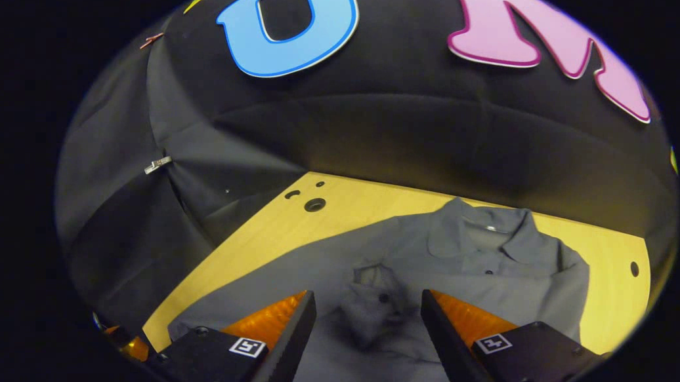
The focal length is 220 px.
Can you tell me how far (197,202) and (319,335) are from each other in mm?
703

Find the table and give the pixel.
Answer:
[603,259]

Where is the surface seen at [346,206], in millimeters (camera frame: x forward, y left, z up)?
(468, -15, -38)

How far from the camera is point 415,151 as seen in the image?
0.37 metres

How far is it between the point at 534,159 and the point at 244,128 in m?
0.65

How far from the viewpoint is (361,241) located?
353 mm

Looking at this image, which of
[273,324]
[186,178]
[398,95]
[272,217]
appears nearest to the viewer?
[273,324]

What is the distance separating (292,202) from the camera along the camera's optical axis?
0.53 metres

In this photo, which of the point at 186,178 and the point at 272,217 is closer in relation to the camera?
the point at 272,217

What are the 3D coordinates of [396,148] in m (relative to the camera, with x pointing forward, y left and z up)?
(0.389, -0.107, 0.095)

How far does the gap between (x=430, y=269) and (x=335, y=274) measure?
145 mm

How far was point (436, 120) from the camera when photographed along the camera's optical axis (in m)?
0.29

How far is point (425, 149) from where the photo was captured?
358mm

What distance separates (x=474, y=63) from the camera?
18.4 cm

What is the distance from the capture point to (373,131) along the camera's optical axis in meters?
0.38

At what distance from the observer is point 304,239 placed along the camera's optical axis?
0.40 meters

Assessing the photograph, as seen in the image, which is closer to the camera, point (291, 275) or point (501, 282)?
point (501, 282)

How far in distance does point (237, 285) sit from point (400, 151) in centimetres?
43.0
